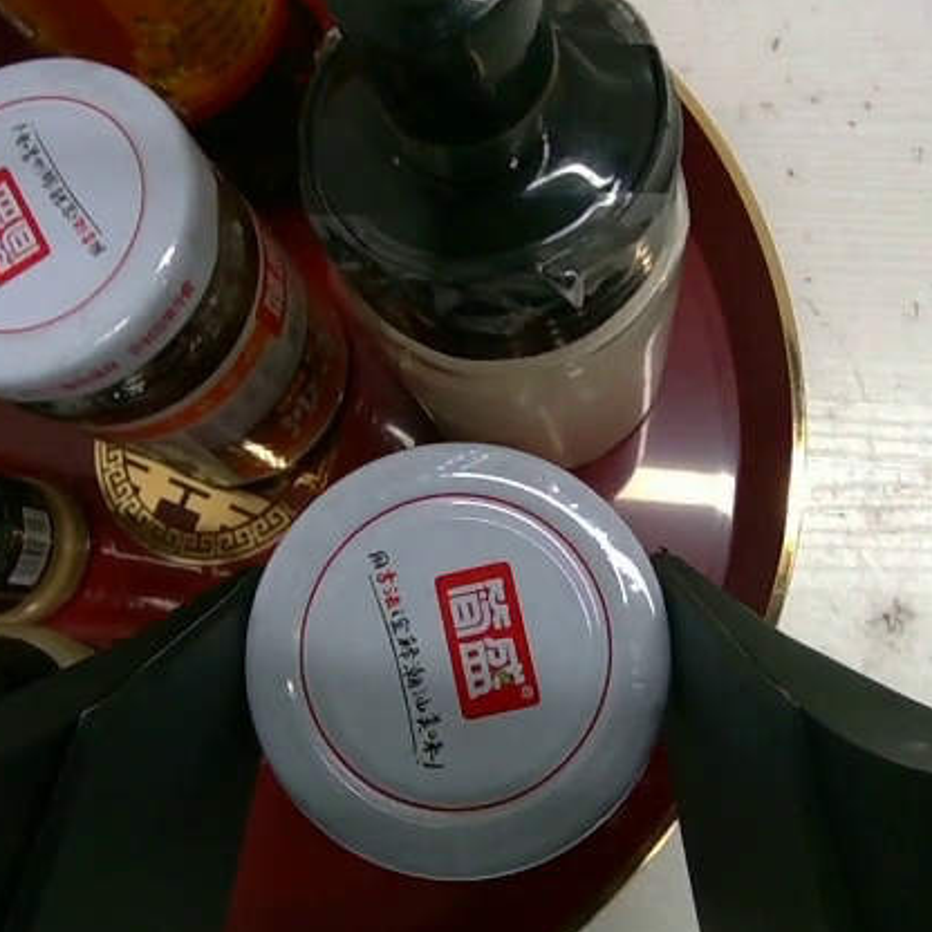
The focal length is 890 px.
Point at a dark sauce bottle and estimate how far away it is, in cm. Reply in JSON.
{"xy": [182, 5], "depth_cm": 18.3}
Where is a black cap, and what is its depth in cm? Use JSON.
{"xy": [435, 1], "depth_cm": 9.4}
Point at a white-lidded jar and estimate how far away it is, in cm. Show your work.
Pixel: (455, 648)
Endpoints: (458, 444), (458, 879)
Apparent span = 879 - 444 = 435 px
True span: about 5.8 cm
Distance = focal length * true span / apparent span = 890 * 5.8 / 435 = 11.9 cm
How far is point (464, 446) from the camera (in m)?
0.12
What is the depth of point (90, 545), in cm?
23.9
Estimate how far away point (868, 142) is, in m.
0.24
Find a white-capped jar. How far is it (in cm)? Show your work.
Pixel: (68, 263)
Endpoints: (61, 417), (178, 121)
Apparent span = sqrt((178 - 61)^2 + (417 - 121)^2) = 318 px
True span: about 5.7 cm
Distance = focal length * true span / apparent span = 890 * 5.7 / 318 = 16.0 cm
